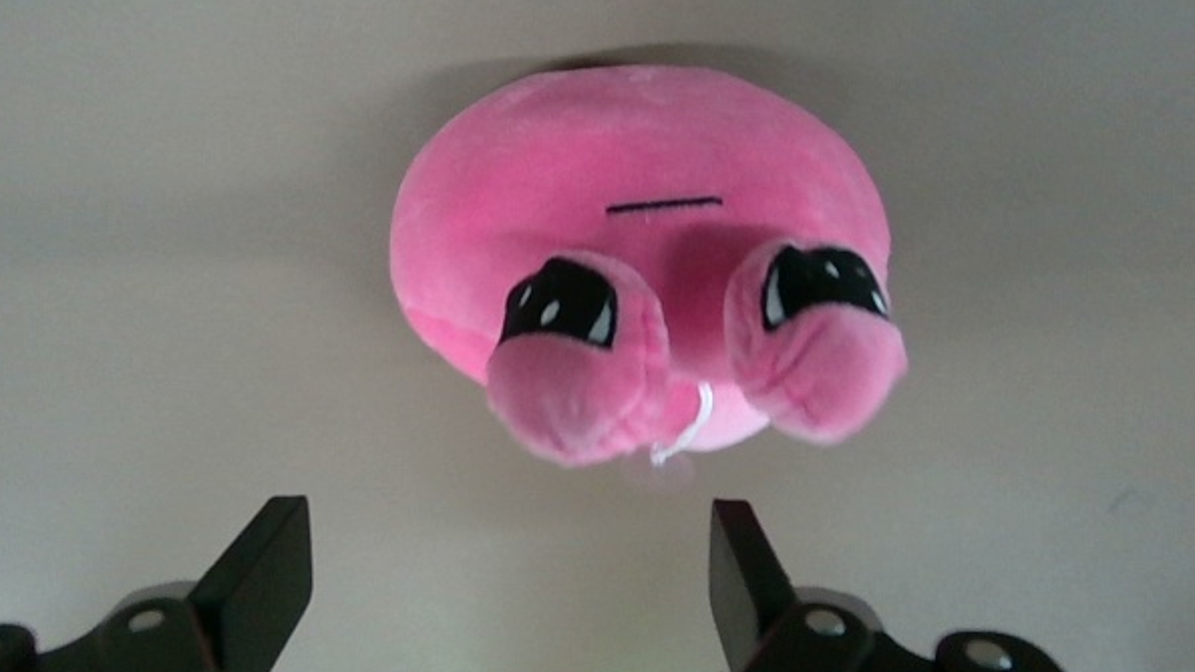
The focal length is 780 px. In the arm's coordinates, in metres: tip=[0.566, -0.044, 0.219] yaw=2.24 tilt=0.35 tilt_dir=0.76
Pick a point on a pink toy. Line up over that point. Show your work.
Pink toy: pixel (638, 248)
Going straight down, the gripper lands at: (511, 450)
Gap right in the picture ~ 0.039 m
Gap up in the picture ~ 0.028 m
Picture right, in the arm's axes = (cos(yaw), sin(yaw)) = (cos(2.24), sin(2.24)) = (-0.620, 0.784)
Picture up, in the arm's axes = (-sin(yaw), cos(yaw)) = (-0.784, -0.620)
Move = gap right * picture right + gap up * picture up = 0.039 * (-0.620, 0.784) + 0.028 * (-0.784, -0.620) = (-0.046, 0.013) m
Goal = tip + move = (0.566, -0.044) + (-0.046, 0.013) = (0.520, -0.031) m
Distance to move = sqrt((-0.046)**2 + 0.013**2) = 0.048 m
Lined up before moving (within 0.02 m)? 0.048 >= 0.02, so no
